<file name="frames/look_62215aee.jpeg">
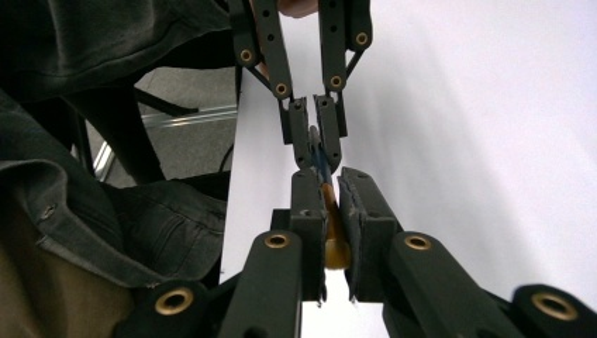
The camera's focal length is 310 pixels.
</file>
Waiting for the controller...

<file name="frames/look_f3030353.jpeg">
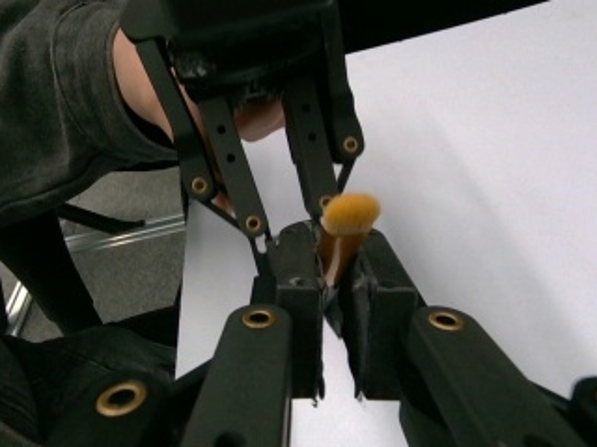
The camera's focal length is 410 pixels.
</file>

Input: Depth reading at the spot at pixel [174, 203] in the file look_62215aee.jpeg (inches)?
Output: 14.3
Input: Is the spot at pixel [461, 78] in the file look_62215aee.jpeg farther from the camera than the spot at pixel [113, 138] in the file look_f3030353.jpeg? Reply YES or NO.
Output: YES
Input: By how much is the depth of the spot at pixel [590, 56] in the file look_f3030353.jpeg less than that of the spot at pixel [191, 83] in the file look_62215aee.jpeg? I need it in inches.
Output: 38.8
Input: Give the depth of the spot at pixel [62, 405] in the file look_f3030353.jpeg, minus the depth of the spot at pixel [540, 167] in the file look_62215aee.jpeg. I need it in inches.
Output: 3.8
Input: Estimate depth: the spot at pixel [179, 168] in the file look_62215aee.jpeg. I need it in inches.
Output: 43.2
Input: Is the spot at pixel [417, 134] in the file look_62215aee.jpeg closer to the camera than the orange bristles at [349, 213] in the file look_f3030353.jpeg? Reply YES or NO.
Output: NO
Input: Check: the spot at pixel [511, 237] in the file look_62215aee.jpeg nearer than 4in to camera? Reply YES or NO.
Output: NO
